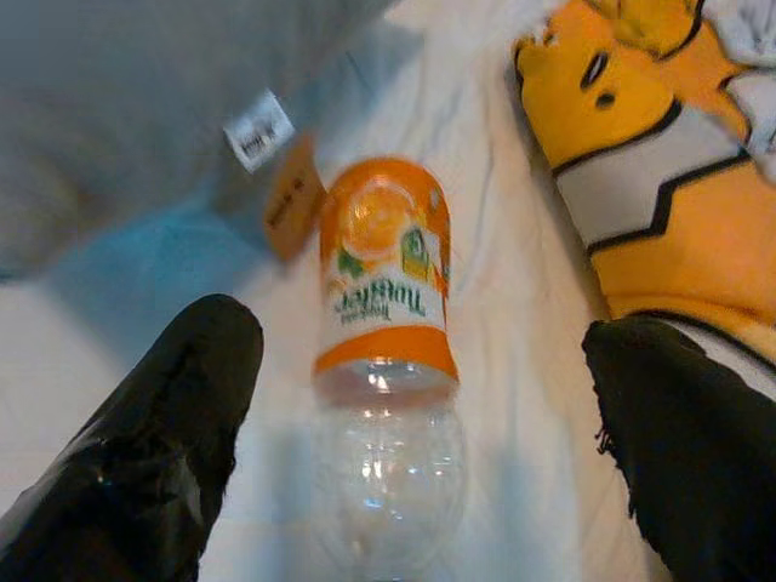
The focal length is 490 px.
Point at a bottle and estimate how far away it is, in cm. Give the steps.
Location: (389, 439)
Endpoints: (314, 370), (456, 369)
Size in pixels = sqrt((456 - 314)^2 + (370 - 369)^2) = 142 px
Physical size ≈ 5.9 cm
Distance from the camera = focal length * physical size / size in pixels = 490 * 5.9 / 142 = 20.4 cm
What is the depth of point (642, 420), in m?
0.081
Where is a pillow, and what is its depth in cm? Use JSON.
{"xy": [149, 60], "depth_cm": 13.3}
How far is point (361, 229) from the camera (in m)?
0.212
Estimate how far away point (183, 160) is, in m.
0.167
